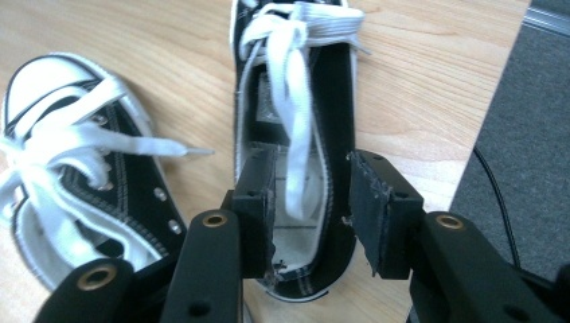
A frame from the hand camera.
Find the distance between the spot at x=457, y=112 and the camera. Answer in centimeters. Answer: around 21.0 centimeters
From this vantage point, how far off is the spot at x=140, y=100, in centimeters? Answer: around 23.6 centimeters
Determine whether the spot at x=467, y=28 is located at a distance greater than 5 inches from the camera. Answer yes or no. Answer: yes
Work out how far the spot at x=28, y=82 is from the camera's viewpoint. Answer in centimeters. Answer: around 19.4 centimeters
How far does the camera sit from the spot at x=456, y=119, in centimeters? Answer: around 20.8 centimeters
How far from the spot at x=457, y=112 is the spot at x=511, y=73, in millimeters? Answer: around 976 millimeters
